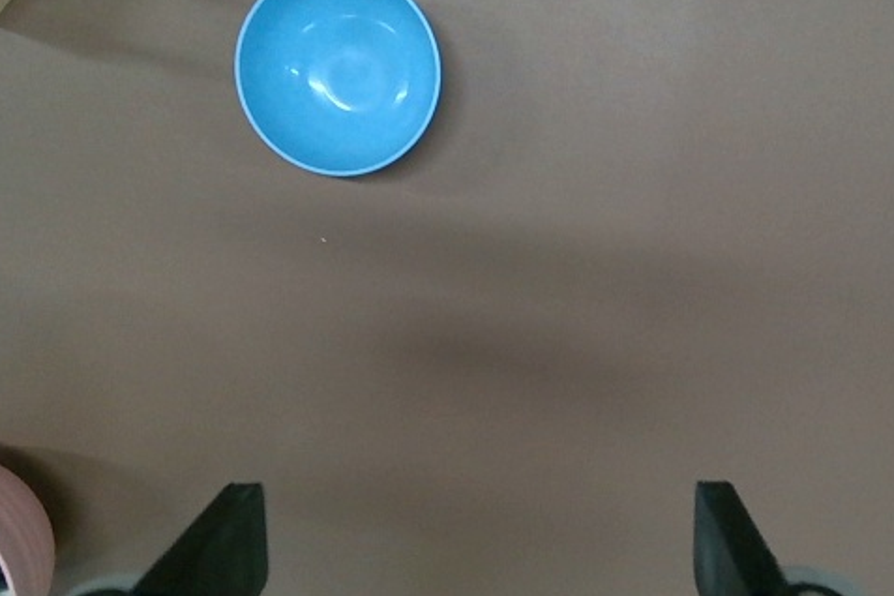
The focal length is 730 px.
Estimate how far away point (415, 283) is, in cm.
54.1
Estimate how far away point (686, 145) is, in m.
0.520
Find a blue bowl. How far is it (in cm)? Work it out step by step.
Position in the image: (338, 70)
Endpoints: (235, 71), (441, 71)
Apparent span = 441 - 235 = 206 px
True span ~ 13.5 cm
Depth = focal length * true span / apparent span = 730 * 13.5 / 206 = 47.8 cm
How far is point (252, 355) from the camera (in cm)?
55.4
